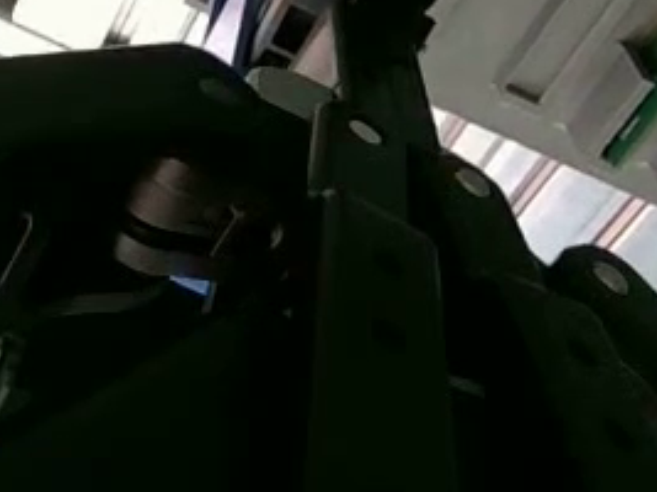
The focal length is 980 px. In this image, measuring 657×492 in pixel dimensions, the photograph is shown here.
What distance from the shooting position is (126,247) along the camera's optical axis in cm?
11.0

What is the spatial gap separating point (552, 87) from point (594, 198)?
0.07m

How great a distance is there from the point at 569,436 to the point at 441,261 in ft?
0.11

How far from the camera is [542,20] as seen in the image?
310 millimetres

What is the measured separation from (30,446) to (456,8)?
26.4 cm

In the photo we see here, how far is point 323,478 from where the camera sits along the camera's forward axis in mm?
70

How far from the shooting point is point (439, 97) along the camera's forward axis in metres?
0.33

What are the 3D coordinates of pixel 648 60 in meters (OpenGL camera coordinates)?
(0.104, 0.061, -0.316)

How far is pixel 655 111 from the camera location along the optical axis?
30.6cm

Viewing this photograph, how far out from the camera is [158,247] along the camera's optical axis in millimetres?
111

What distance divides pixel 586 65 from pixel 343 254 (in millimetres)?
247

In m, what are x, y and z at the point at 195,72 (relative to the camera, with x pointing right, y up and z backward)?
(-0.016, 0.021, -0.114)

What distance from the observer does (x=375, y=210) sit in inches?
4.07

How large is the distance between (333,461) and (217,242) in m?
0.05

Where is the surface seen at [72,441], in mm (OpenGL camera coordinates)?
(-19, -14, -71)

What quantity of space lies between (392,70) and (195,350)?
2.86 inches

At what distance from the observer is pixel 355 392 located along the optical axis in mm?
79

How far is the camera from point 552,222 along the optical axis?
0.38 meters
